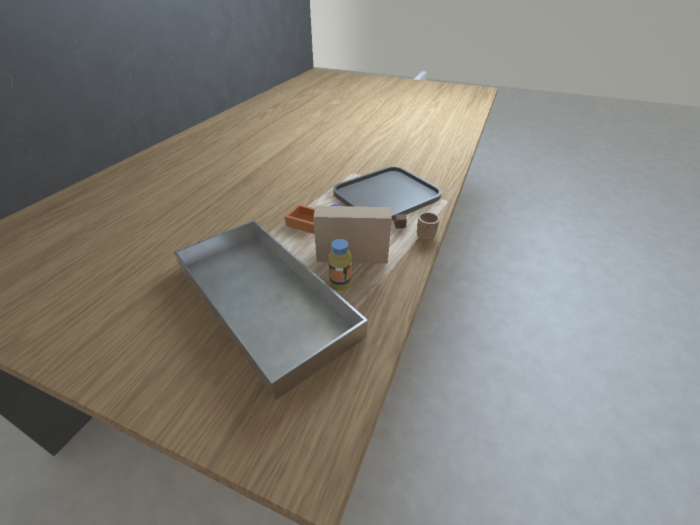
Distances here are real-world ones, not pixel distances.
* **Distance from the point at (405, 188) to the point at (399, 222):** 19.2 centimetres
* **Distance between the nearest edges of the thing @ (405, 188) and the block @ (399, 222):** 1.0 centimetres
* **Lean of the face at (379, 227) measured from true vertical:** 0 deg
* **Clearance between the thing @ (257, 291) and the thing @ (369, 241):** 5.0 centimetres
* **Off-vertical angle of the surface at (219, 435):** 90 deg
